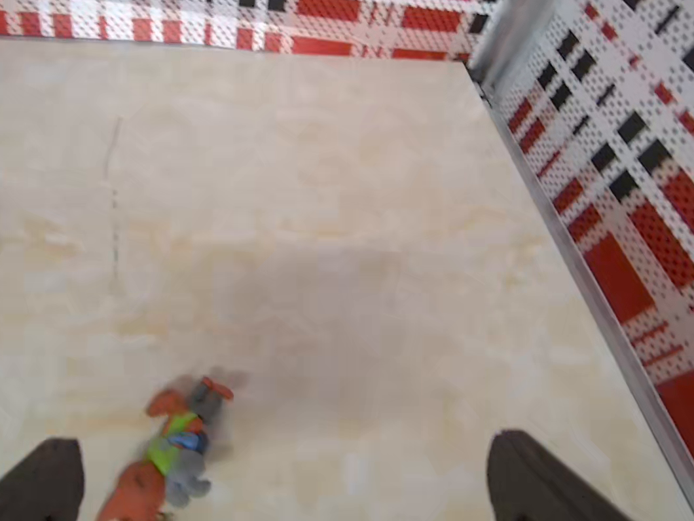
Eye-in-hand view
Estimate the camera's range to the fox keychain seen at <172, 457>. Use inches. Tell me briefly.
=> 8.9 in.
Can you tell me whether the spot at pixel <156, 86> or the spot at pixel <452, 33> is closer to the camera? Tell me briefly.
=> That's the spot at pixel <156, 86>.
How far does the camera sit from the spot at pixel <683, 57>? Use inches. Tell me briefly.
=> About 14.6 in.
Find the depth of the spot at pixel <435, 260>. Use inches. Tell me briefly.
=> Roughly 14.4 in.
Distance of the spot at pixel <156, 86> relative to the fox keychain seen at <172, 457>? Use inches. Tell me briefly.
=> Estimated: 12.5 in.
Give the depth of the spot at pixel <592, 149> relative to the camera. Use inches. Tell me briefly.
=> About 17.7 in.
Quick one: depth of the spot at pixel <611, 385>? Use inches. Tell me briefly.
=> About 13.8 in.
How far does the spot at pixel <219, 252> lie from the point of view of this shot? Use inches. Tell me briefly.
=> The camera is 12.5 in from the spot at pixel <219, 252>.
